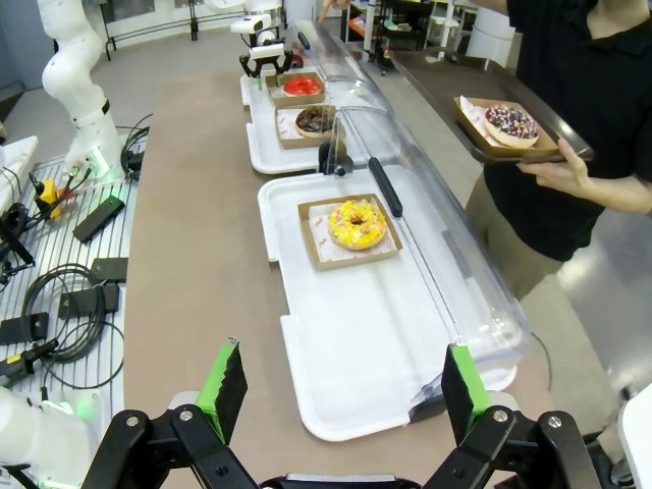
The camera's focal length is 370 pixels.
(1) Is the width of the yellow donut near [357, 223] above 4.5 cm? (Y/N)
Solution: Y
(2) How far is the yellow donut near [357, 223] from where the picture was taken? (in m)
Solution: 0.610 m
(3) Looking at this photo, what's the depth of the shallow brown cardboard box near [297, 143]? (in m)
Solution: 0.740 m
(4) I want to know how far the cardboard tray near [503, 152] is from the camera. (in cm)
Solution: 44.6 cm
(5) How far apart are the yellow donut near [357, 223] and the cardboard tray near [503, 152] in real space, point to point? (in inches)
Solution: 10.4 in
